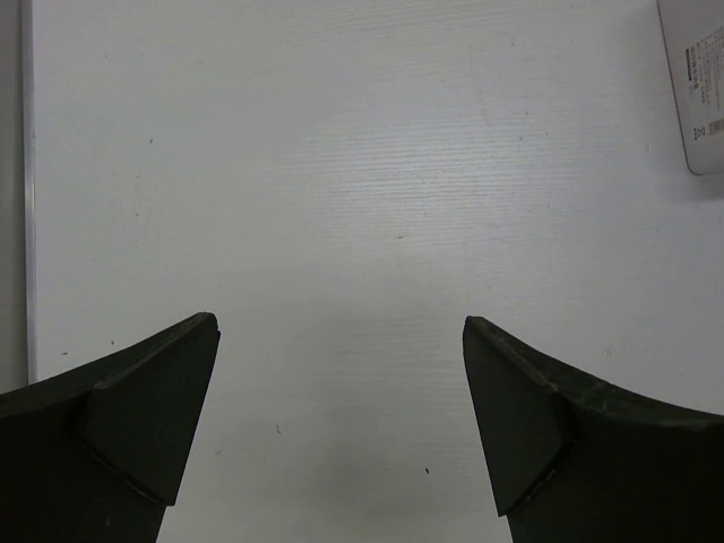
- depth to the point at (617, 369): 31.9 centimetres.
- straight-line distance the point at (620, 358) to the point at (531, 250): 10.0 centimetres.
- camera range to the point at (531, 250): 32.9 centimetres.
